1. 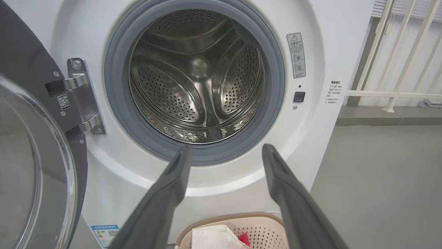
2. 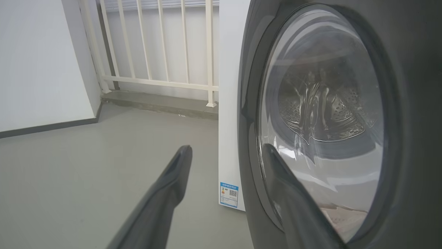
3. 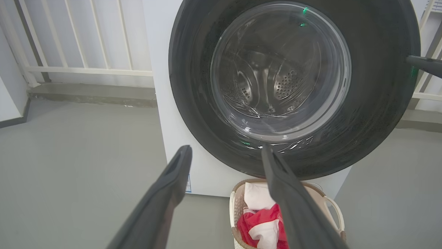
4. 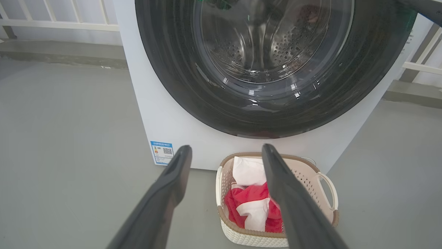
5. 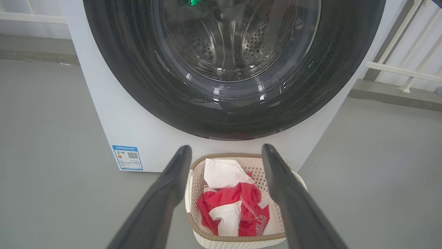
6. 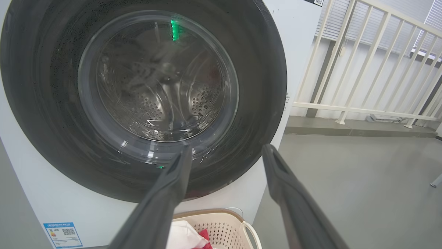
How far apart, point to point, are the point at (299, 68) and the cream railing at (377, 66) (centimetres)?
188.5
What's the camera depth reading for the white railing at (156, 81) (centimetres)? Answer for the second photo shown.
167.1
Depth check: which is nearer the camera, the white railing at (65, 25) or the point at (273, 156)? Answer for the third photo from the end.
point at (273, 156)
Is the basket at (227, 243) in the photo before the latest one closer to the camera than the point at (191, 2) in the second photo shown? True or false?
True.
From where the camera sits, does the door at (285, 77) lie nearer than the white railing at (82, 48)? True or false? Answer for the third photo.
True.
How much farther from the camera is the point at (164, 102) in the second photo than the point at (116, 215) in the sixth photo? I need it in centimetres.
123.9
